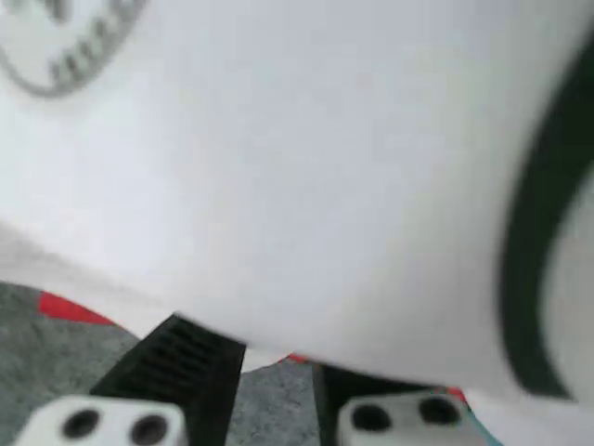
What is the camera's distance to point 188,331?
0.10 metres

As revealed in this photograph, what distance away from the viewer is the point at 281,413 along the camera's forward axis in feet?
0.55

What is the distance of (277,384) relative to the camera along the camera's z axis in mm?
159

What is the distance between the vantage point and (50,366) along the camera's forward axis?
0.16 m

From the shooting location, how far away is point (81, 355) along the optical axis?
15.6 cm

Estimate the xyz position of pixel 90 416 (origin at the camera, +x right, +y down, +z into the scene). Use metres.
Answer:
(-0.035, 0.034, 0.073)

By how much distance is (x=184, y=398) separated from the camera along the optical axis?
81 millimetres

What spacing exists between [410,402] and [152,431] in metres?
0.05

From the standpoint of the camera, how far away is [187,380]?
8.5cm

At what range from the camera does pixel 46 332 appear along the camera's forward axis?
15.0cm

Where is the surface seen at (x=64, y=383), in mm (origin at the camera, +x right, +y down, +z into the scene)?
(-89, 65, 166)

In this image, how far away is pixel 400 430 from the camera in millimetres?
71

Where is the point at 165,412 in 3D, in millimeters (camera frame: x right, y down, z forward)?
(-21, 33, 72)
